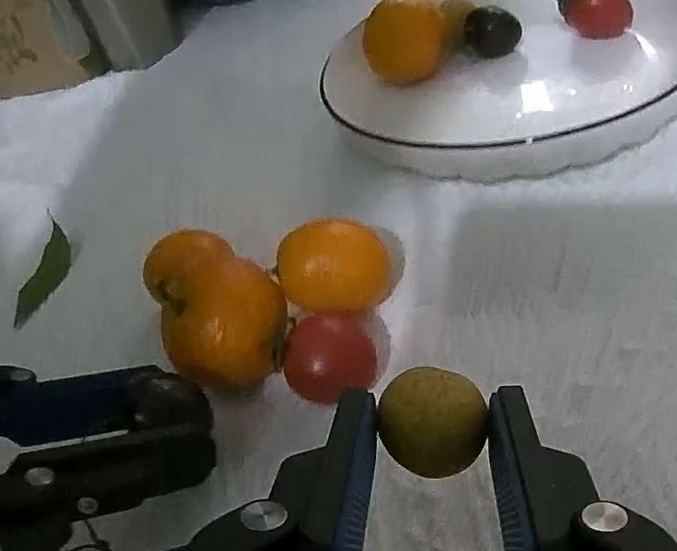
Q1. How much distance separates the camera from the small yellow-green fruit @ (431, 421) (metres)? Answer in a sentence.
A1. The depth of the small yellow-green fruit @ (431, 421) is 0.113 m.

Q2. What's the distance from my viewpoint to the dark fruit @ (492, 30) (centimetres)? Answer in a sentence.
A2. Seen from the camera, the dark fruit @ (492, 30) lies at a depth of 25.4 cm.

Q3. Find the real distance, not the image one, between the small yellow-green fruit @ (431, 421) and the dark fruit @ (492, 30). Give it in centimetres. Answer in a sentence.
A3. Between the small yellow-green fruit @ (431, 421) and the dark fruit @ (492, 30), the distance is 20.8 cm.

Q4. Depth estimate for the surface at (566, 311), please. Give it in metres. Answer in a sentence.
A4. In camera coordinates, the surface at (566, 311) has a depth of 0.168 m.

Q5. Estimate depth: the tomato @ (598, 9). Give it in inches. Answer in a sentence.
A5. Relative to the camera, the tomato @ (598, 9) sits at a depth of 9.3 in.

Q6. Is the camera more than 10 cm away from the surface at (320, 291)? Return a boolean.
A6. true

